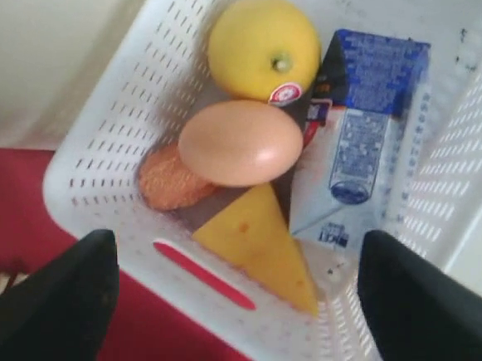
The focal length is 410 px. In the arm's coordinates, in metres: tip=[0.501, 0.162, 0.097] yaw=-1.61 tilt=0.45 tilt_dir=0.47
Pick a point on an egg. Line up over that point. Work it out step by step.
Egg: pixel (241, 142)
Going straight down, the gripper lands at: (274, 220)
Error right in the picture ~ -0.013 m
Error up in the picture ~ 0.038 m
Picture right, in the arm's axes = (cos(yaw), sin(yaw)) = (cos(-1.61), sin(-1.61)) = (-0.039, -0.999)
Picture up, in the arm's axes = (-sin(yaw), cos(yaw)) = (0.999, -0.039)
Move = error right * picture right + error up * picture up = -0.013 * (-0.039, -0.999) + 0.038 * (0.999, -0.039) = (0.038, 0.012) m
Target = tip + move = (0.501, 0.162) + (0.038, 0.012) = (0.539, 0.174) m
Length of the move = sqrt(0.038**2 + 0.012**2) = 0.040 m
Lined up to begin with (within 0.02 m)? 0.040 >= 0.02, so no
